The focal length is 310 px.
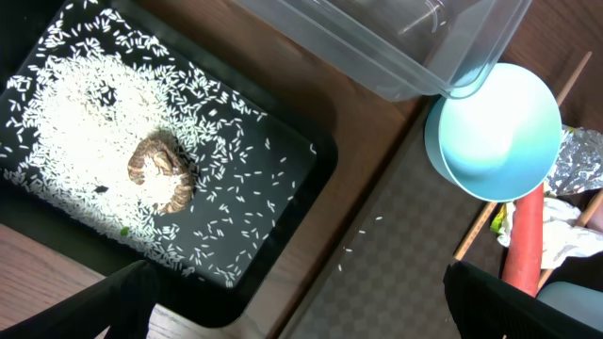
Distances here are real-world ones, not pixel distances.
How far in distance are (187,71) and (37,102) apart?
123 mm

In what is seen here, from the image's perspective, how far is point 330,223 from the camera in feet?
0.970

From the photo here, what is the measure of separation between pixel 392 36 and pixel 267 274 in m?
0.251

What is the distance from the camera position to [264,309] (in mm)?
291

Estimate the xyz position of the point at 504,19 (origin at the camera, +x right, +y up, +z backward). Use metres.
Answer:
(0.138, 0.104, -0.208)

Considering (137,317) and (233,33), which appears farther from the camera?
(233,33)

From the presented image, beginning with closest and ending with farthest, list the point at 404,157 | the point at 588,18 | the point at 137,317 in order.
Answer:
the point at 137,317
the point at 404,157
the point at 588,18

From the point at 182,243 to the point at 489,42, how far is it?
0.290 m

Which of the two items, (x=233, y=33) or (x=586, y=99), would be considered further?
(x=586, y=99)

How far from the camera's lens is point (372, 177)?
29.9 cm

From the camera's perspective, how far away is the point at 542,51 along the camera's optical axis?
320 millimetres

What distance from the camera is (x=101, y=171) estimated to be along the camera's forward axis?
259mm

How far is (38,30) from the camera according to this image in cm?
24.5

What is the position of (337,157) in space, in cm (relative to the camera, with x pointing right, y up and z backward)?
(3.2, 1.2, -29.3)

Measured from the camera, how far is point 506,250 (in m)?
0.321

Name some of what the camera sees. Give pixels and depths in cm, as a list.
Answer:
- black tray (282,119): 27.8 cm

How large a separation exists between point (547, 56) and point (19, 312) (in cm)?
56.0

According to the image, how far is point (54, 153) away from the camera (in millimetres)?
253
